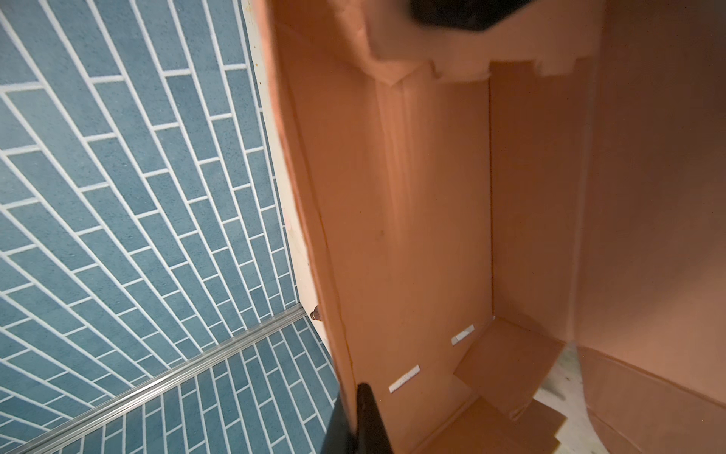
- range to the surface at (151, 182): 432 mm
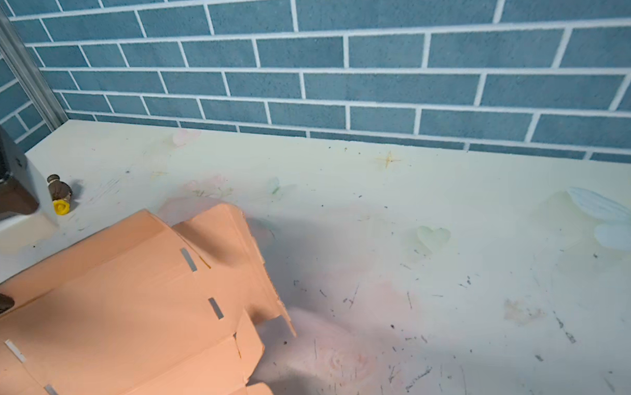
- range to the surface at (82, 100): 681 mm
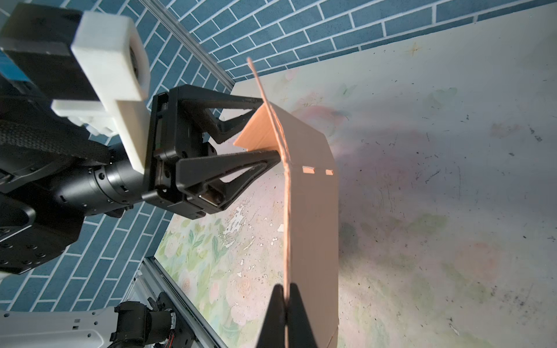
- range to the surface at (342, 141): 430 mm
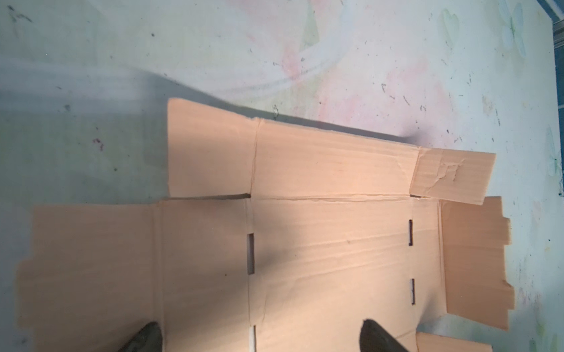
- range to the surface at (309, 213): 135 mm
